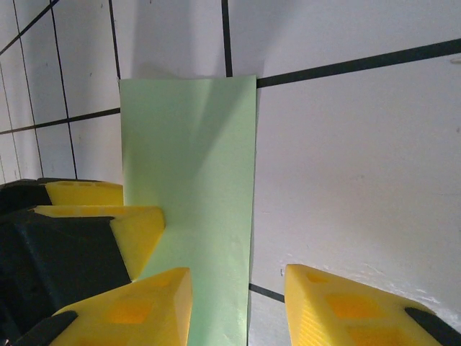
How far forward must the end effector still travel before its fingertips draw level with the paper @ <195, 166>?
7.8 centimeters
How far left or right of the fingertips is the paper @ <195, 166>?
2.2 centimeters to the left
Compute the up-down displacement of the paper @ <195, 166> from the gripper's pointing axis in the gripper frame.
0.6 centimeters up
